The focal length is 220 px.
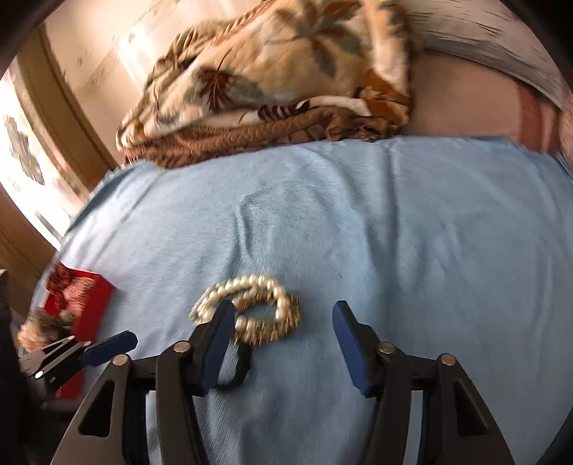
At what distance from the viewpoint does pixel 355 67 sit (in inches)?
8.99

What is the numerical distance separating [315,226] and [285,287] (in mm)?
68

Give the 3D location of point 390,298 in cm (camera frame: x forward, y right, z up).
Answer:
(14.3, 7.8, -3.7)

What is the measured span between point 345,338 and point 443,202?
18.3cm

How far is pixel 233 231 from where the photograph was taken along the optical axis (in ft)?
0.782

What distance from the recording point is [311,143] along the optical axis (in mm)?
326

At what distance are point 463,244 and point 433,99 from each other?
0.863ft

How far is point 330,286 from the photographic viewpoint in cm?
16.7

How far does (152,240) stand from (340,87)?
0.368 m

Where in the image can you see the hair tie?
[244, 361]

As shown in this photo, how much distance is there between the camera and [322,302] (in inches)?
6.36

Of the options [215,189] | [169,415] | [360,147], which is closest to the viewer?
[169,415]

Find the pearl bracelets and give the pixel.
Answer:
(247,286)

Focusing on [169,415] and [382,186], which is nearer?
[169,415]

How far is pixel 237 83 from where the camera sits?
25.7cm

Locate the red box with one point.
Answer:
(92,297)

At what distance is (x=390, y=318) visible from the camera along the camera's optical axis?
0.442ft

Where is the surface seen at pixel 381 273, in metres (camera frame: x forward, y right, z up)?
(0.153, 0.074, -0.020)

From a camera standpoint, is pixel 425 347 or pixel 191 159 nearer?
pixel 425 347

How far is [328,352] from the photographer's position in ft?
0.449
